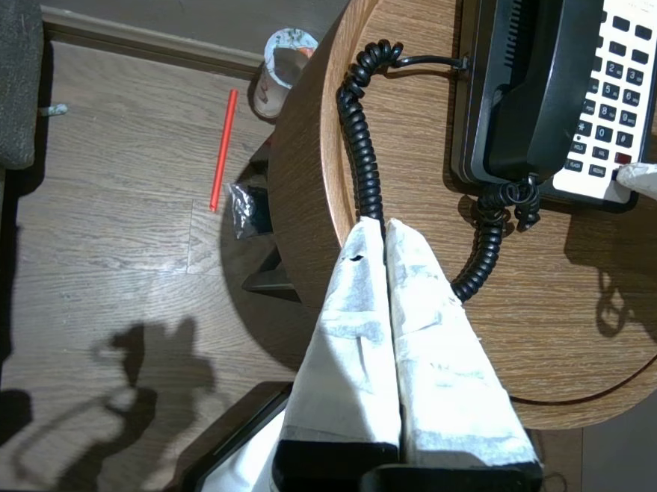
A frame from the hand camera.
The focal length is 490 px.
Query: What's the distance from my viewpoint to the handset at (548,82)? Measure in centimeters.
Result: 29.6 centimeters
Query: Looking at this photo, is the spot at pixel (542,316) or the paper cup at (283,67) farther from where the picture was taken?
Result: The paper cup at (283,67)
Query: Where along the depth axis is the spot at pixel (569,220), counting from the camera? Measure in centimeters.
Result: 39.1 centimeters
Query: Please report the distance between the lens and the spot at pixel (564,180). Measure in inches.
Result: 13.9 inches
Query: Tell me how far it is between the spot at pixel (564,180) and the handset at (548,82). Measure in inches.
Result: 3.4 inches
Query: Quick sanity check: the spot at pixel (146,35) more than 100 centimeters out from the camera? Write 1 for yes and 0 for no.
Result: 0
